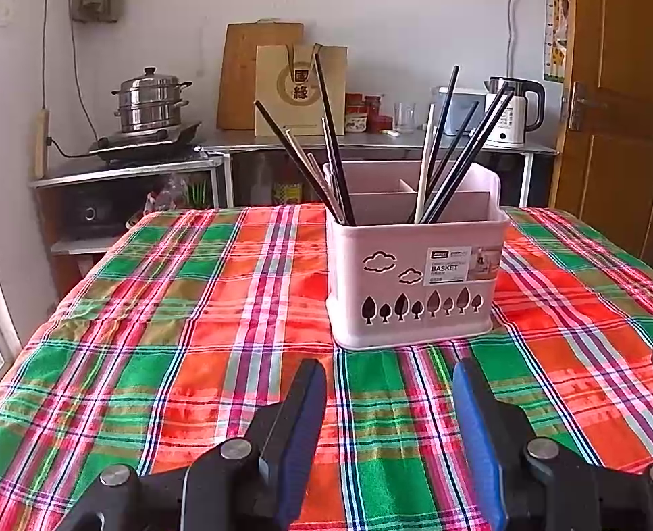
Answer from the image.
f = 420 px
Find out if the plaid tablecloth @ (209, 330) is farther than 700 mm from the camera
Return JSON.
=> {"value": false}
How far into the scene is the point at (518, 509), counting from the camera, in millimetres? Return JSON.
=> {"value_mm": 58}
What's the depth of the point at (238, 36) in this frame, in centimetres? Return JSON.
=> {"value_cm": 145.1}
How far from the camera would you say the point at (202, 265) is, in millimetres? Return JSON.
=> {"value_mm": 498}
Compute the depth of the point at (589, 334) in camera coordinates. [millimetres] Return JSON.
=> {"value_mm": 336}
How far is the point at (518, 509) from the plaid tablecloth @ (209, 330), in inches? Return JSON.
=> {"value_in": 13.4}
